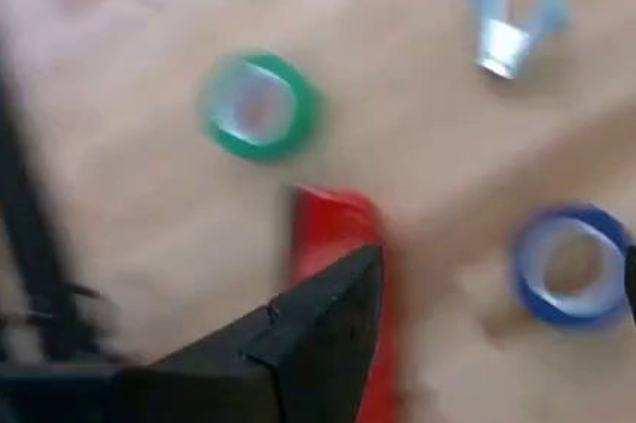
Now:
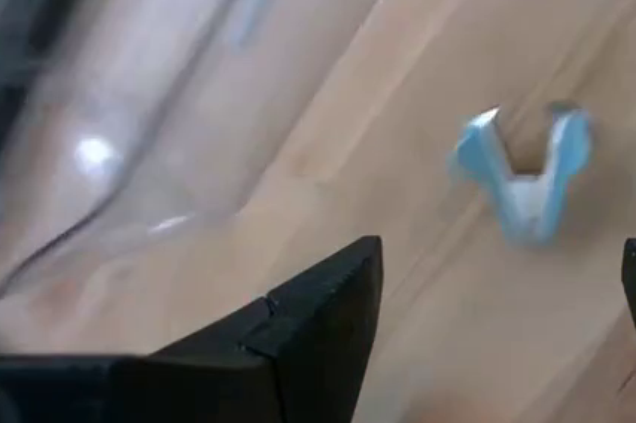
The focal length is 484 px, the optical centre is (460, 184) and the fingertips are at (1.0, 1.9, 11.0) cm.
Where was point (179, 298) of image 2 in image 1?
[192, 45]
